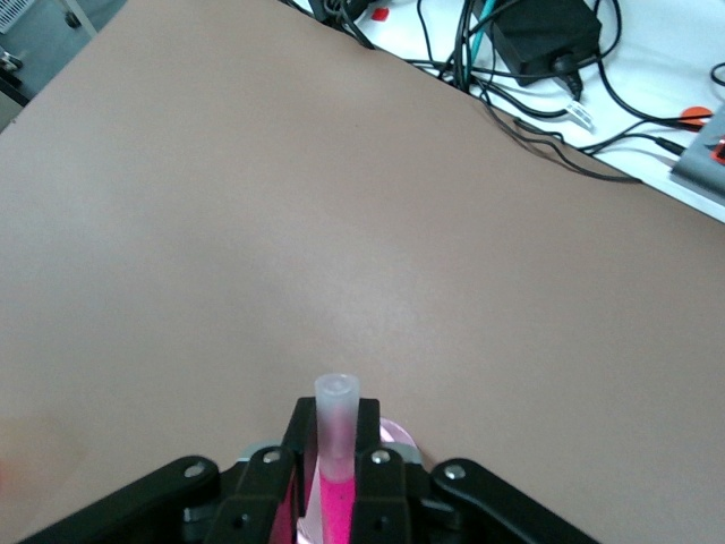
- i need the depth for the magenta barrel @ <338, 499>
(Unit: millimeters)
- 158 millimeters, roughly.
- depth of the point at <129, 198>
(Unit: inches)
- That's 20.7 inches.
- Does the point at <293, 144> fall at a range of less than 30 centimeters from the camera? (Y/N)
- N
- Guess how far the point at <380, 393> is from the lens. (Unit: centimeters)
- It's roughly 38.4 centimeters from the lens.
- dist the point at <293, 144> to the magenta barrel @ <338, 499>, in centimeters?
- They're about 40.8 centimeters apart.
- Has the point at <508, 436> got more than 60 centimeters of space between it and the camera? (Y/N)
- N
